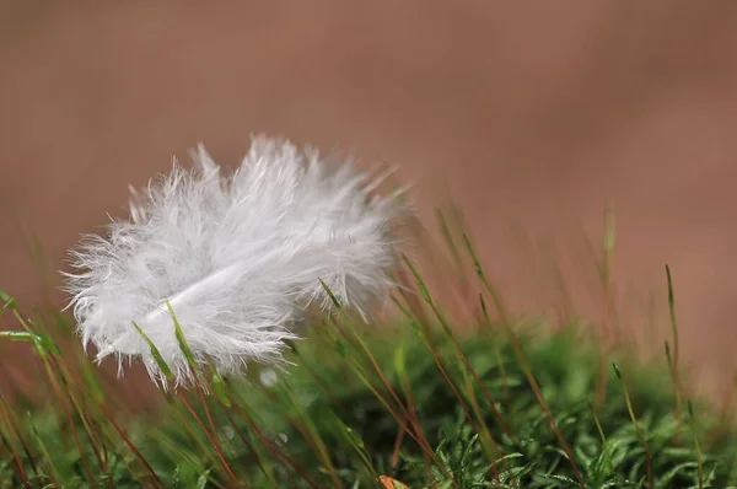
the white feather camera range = 11.5 centimeters
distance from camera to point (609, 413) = 12.9 centimeters
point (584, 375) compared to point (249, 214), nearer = point (249, 214)
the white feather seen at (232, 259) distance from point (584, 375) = 5.0 centimeters
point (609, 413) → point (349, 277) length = 3.6 centimeters
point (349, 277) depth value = 11.9 centimeters
